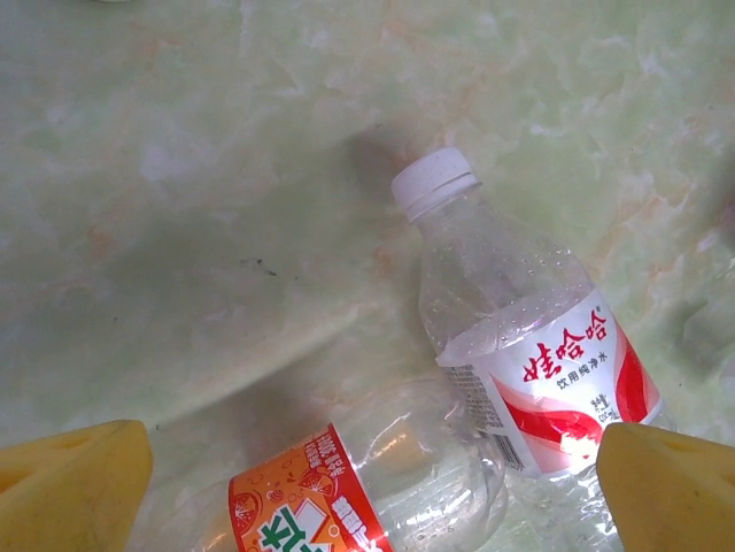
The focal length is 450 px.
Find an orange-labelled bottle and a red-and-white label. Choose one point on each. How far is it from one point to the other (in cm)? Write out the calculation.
Orange-labelled bottle: at (304, 511), depth ≈ 13.9 cm
Red-and-white label: at (523, 344), depth ≈ 15.1 cm
Gap in the image plane ≈ 8.7 cm
Depth gap = 15.1 − 13.9 = 1.2 cm
Total distance = √(gap in the image plane² + depth gap²) = √(8.7² + 1.2²) = 8.8 cm
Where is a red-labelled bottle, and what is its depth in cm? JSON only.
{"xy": [540, 369], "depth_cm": 14.9}
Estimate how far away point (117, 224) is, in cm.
19.1
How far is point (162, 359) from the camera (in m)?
0.188
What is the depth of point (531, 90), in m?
0.231
